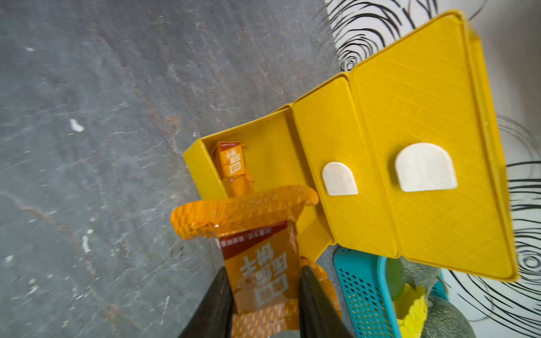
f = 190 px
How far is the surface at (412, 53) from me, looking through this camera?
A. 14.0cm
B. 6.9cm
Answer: A. 14.0cm
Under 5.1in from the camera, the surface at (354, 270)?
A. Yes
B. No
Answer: B. No
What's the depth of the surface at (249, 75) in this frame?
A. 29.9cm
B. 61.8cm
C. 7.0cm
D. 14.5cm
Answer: A. 29.9cm
